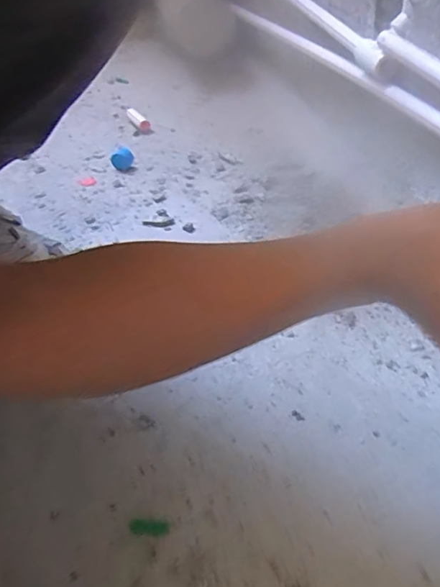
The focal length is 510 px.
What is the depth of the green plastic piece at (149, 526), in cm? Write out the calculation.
Endpoints: (128, 525), (170, 529)
Physical size ≈ 2.9 cm
Apparent size = √((170 - 128)² + (529 - 525)²) = 42 px
Distance from the camera = focal length · physical size / apparent size = 510 · 2.9 / 42 = 35.2 cm
